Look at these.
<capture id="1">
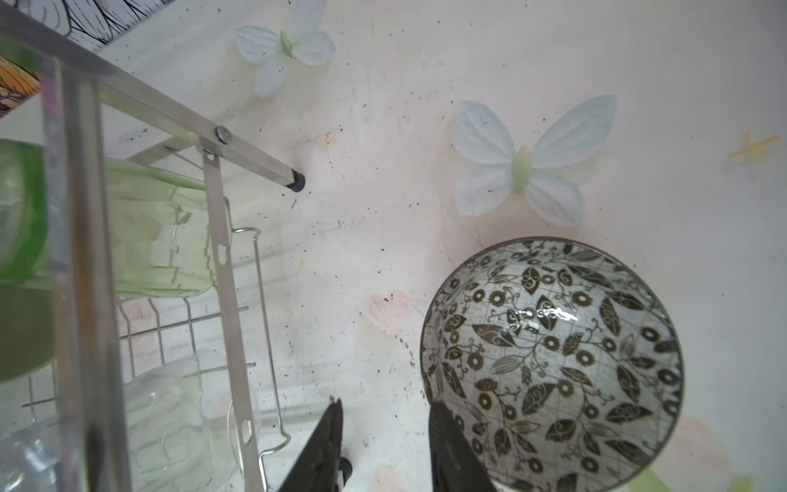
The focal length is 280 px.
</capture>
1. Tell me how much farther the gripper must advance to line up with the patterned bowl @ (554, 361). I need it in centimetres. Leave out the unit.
6.0
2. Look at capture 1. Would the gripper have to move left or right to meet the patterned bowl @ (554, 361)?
right
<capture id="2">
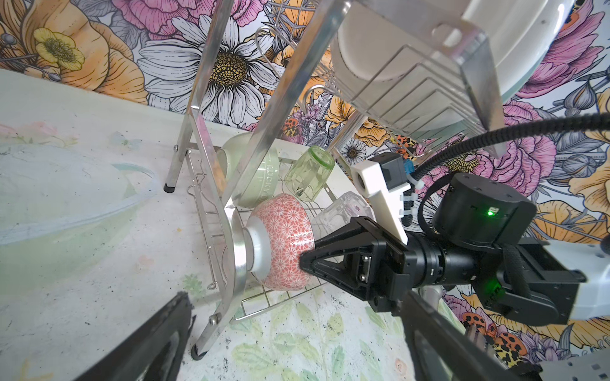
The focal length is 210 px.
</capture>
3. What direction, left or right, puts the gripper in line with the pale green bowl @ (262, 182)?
left
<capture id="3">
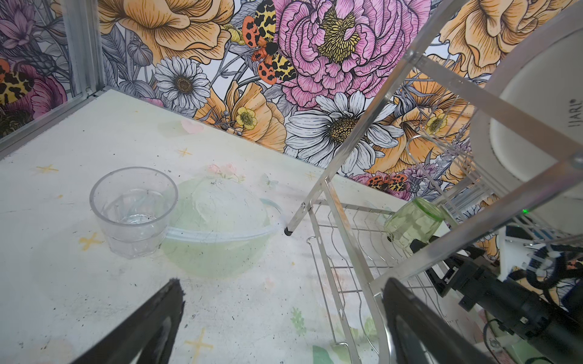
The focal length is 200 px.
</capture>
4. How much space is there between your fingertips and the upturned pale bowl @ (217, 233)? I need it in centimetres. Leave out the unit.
28.0
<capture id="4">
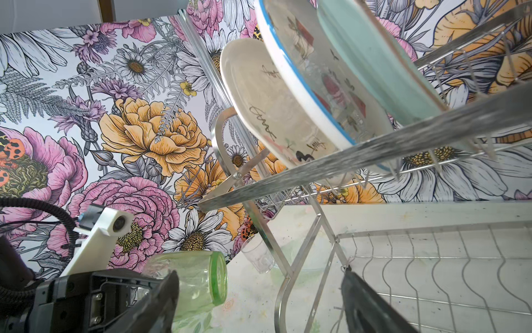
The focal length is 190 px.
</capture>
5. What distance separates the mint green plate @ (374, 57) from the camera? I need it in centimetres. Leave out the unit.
10.0
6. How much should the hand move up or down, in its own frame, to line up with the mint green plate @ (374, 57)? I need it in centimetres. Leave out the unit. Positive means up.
+9.6
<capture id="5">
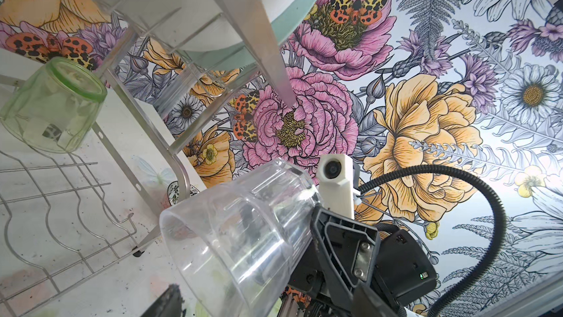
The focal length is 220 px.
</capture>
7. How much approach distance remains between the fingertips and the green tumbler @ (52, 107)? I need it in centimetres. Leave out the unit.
20.4
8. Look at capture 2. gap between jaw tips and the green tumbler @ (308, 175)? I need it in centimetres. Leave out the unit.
34.5
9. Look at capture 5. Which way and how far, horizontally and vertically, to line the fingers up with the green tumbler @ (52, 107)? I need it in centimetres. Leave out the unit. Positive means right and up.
(-24.7, +3.4)
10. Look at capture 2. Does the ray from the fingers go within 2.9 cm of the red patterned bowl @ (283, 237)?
No
